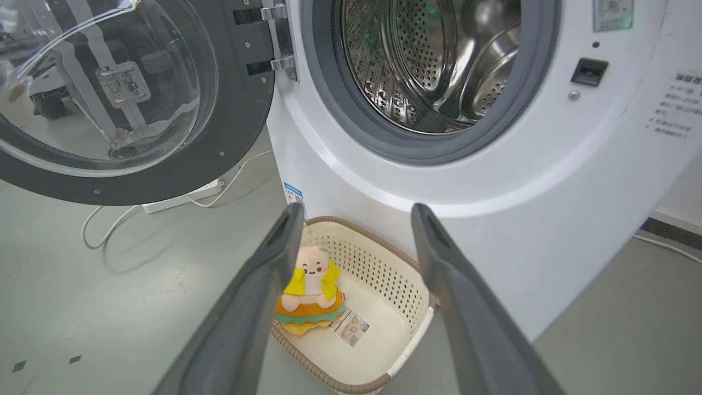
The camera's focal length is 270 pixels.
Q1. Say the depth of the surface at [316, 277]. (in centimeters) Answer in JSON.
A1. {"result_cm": 49.3}

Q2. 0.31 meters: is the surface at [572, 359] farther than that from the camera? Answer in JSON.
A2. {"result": true}

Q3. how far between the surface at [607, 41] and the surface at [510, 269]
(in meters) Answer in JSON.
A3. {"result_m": 0.280}

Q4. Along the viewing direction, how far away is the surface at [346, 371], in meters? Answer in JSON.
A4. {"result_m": 0.476}

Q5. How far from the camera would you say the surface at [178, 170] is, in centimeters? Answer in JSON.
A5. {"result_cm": 46.4}

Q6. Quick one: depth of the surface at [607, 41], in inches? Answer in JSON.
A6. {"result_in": 8.2}

